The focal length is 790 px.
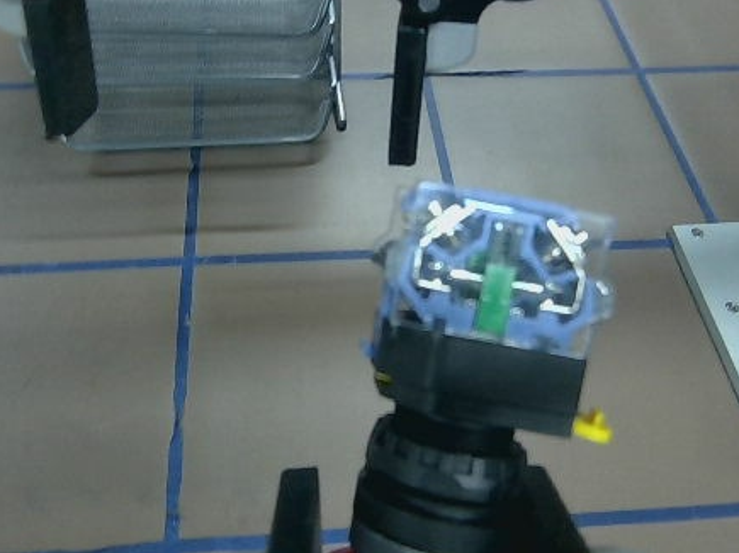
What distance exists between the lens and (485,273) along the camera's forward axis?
0.128 metres

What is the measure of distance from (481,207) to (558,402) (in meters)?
0.035

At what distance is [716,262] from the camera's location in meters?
0.685

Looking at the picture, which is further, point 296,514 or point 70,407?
point 70,407

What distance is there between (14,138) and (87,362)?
273mm

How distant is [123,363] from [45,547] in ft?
0.463

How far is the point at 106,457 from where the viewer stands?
0.564 m

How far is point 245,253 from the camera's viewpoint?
680mm

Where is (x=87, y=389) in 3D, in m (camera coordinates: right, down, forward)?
(-0.212, 0.085, 0.594)

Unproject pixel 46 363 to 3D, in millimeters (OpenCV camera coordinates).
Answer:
(-248, 67, 604)

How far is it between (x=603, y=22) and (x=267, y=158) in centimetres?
45.2

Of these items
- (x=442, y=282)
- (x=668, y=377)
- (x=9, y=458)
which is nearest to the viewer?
(x=442, y=282)

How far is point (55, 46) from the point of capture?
0.189 m

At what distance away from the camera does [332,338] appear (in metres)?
0.635

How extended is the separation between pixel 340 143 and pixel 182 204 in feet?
0.549

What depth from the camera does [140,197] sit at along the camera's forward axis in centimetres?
71.1

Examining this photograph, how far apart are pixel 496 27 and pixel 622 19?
0.516ft

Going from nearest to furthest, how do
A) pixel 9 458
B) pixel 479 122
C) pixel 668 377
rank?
pixel 9 458 < pixel 668 377 < pixel 479 122

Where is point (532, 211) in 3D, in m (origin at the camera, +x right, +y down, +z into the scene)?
(0.026, -0.011, 0.127)

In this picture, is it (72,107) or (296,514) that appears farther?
(72,107)

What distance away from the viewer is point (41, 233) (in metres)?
0.679

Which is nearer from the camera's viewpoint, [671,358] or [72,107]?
[72,107]

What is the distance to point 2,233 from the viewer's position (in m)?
0.676
